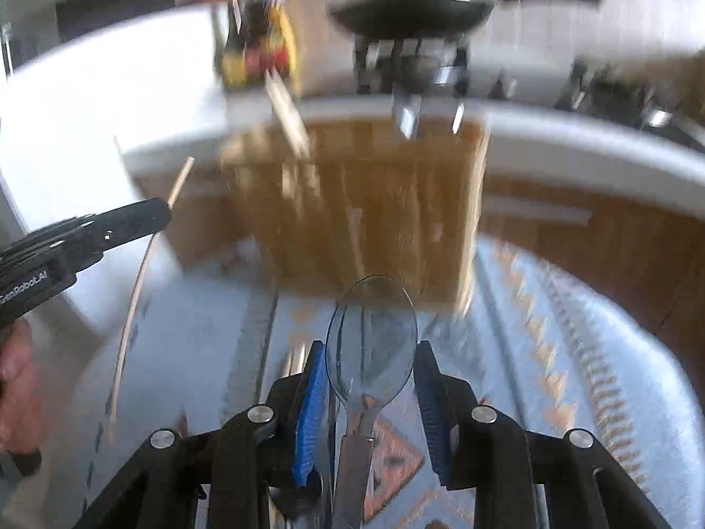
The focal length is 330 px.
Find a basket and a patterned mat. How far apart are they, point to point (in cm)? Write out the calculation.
Basket: at (364, 205), depth ≈ 21.1 cm
Patterned mat: at (560, 353), depth ≈ 23.1 cm
Offset across the image ≈ 19.2 cm
Depth offset = 23.1 - 21.1 = 2.0 cm
Total distance = sqrt(offset across the image^2 + depth offset^2) = sqrt(19.2^2 + 2.0^2) = 19.3 cm
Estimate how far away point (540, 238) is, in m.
0.377
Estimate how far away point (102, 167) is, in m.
0.439
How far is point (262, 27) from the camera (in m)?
0.633
